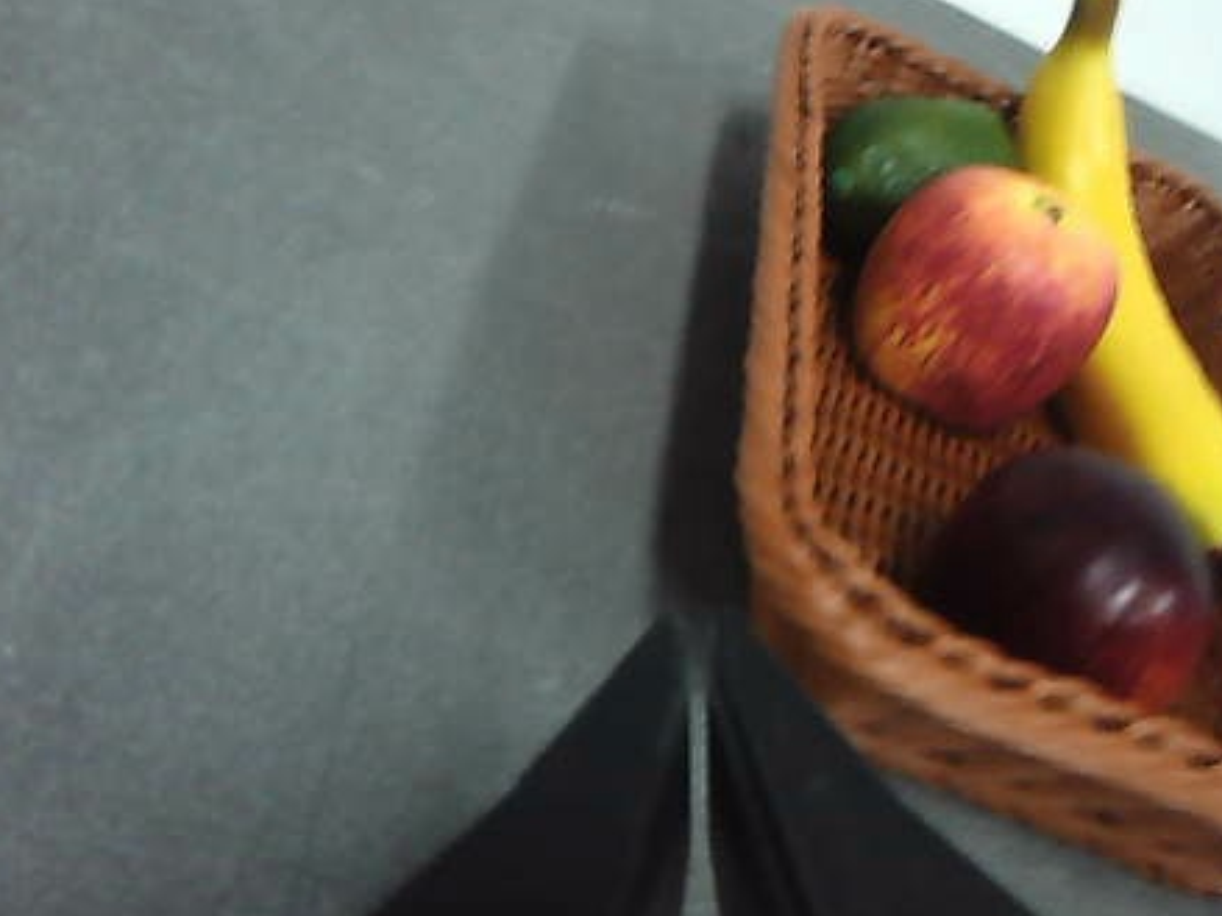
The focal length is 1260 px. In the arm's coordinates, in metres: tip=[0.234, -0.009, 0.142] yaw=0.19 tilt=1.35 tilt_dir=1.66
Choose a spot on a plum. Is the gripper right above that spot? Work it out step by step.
Plum: at (1086, 577)
Where the gripper would land: below the image
Error right in the image ~ 0.114 m
Error up in the image ~ 0.110 m
Image right, in the arm's axes = (cos(yaw), sin(yaw)) = (cos(0.19), sin(0.19)) = (0.982, 0.189)
Image up, in the arm's axes = (-sin(yaw), cos(yaw)) = (-0.189, 0.982)
Move = error right * image right + error up * image up = 0.114 * (0.982, 0.189) + 0.110 * (-0.189, 0.982) = (0.091, 0.130) m
Target = tip + move = (0.234, -0.009) + (0.091, 0.130) = (0.325, 0.121) m
Distance to move = sqrt(0.091**2 + 0.130**2) = 0.159 m
Lined up (within 0.02 m)? 0.159 >= 0.02, so no
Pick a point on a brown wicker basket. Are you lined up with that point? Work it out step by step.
Brown wicker basket: at (833, 622)
Where the gripper would land: below the image
Error right in the image ~ 0.052 m
Error up in the image ~ 0.076 m
Image right, in the arm's axes = (cos(yaw), sin(yaw)) = (cos(0.19), sin(0.19)) = (0.982, 0.189)
Image up, in the arm's axes = (-sin(yaw), cos(yaw)) = (-0.189, 0.982)
Move = error right * image right + error up * image up = 0.052 * (0.982, 0.189) + 0.076 * (-0.189, 0.982) = (0.037, 0.084) m
Target = tip + move = (0.234, -0.009) + (0.037, 0.084) = (0.271, 0.075) m
Distance to move = sqrt(0.037**2 + 0.084**2) = 0.092 m
Lined up (within 0.02 m)? 0.092 >= 0.02, so no
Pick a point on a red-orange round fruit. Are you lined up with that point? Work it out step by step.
Red-orange round fruit: at (986, 296)
Where the gripper would land: below the image
Error right in the image ~ 0.105 m
Error up in the image ~ 0.205 m
Image right, in the arm's axes = (cos(yaw), sin(yaw)) = (cos(0.19), sin(0.19)) = (0.982, 0.189)
Image up, in the arm's axes = (-sin(yaw), cos(yaw)) = (-0.189, 0.982)
Move = error right * image right + error up * image up = 0.105 * (0.982, 0.189) + 0.205 * (-0.189, 0.982) = (0.064, 0.221) m
Target = tip + move = (0.234, -0.009) + (0.064, 0.221) = (0.298, 0.212) m
Distance to move = sqrt(0.064**2 + 0.221**2) = 0.230 m
Lined up (within 0.02 m)? 0.230 >= 0.02, so no
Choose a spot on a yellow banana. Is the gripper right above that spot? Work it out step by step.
Yellow banana: at (1139, 307)
Where the gripper would land: below the image
Error right in the image ~ 0.177 m
Error up in the image ~ 0.256 m
Image right, in the arm's axes = (cos(yaw), sin(yaw)) = (cos(0.19), sin(0.19)) = (0.982, 0.189)
Image up, in the arm's axes = (-sin(yaw), cos(yaw)) = (-0.189, 0.982)
Move = error right * image right + error up * image up = 0.177 * (0.982, 0.189) + 0.256 * (-0.189, 0.982) = (0.125, 0.285) m
Target = tip + move = (0.234, -0.009) + (0.125, 0.285) = (0.359, 0.276) m
Distance to move = sqrt(0.125**2 + 0.285**2) = 0.311 m
Lined up (within 0.02 m)? 0.311 >= 0.02, so no
